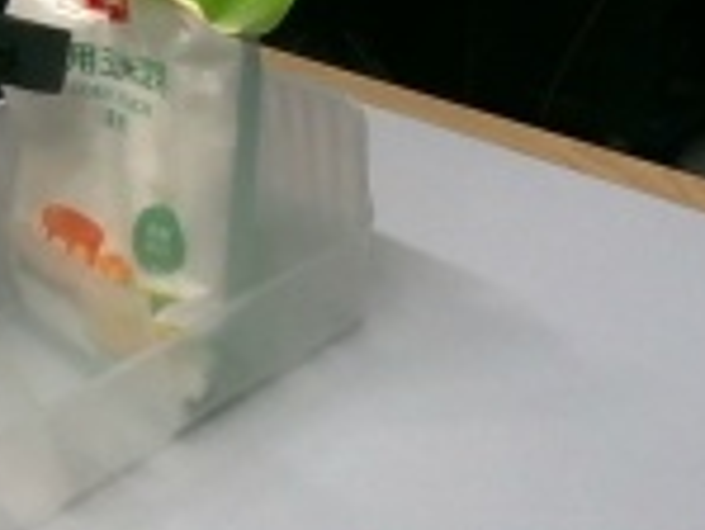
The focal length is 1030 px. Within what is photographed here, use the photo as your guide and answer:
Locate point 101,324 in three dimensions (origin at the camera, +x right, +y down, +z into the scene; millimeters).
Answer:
(-95, 22, 382)

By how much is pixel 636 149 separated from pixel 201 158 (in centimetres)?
157.2

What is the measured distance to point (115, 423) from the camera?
1.133 feet

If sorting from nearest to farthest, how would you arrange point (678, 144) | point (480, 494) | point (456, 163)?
point (480, 494) < point (456, 163) < point (678, 144)

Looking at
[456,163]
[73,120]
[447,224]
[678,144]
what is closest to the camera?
[73,120]

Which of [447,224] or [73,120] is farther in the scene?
[447,224]

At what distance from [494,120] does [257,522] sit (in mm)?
370

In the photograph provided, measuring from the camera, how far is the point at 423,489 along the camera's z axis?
0.354 m

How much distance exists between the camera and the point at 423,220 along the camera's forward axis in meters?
0.511

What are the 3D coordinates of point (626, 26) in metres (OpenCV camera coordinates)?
(0.428, -0.376, 1.712)

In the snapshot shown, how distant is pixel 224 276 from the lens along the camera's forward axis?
36.7cm

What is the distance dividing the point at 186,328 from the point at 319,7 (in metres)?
1.475

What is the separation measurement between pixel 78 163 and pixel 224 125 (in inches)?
3.37

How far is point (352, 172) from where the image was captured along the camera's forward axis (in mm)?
420

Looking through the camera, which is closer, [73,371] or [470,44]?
[73,371]

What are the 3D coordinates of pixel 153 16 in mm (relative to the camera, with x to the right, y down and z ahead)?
(-68, -83, 347)

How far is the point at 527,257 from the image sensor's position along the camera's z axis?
0.478m

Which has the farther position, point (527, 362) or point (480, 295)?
point (480, 295)

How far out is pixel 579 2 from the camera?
1.677 m

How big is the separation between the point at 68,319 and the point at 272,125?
0.400ft

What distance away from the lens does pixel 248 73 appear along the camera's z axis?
0.344m

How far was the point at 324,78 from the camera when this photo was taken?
2.344 feet

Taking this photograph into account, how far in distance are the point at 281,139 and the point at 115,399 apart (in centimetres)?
15.2
